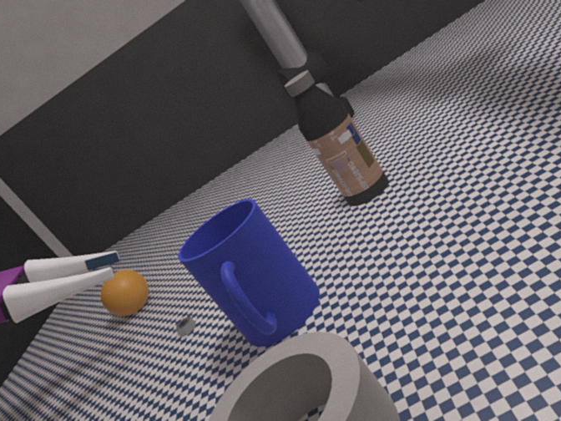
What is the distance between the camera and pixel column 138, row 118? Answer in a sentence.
The depth is 1.080 m.
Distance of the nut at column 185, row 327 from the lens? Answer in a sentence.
It's 0.565 m away.
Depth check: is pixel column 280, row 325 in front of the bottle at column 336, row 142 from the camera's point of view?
Yep
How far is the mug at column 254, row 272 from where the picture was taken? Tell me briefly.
0.424 m, roughly.
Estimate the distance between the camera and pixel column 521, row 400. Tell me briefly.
Estimated at 0.265 m.
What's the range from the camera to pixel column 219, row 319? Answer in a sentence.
It's about 0.553 m away.
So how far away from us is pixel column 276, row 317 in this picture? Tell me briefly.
Maybe 0.439 m.
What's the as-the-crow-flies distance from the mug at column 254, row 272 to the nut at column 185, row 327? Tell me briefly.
Approximately 0.180 m.
